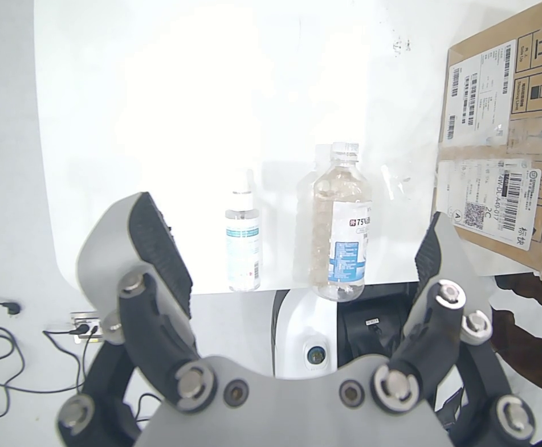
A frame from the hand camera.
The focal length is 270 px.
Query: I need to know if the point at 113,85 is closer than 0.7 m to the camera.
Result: yes
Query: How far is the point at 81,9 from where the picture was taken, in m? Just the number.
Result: 0.268
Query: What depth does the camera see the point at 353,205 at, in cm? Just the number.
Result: 28.2
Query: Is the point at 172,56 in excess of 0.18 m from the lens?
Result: yes
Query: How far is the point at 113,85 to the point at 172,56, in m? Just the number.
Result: 0.071
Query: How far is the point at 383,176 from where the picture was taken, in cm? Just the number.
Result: 34.1
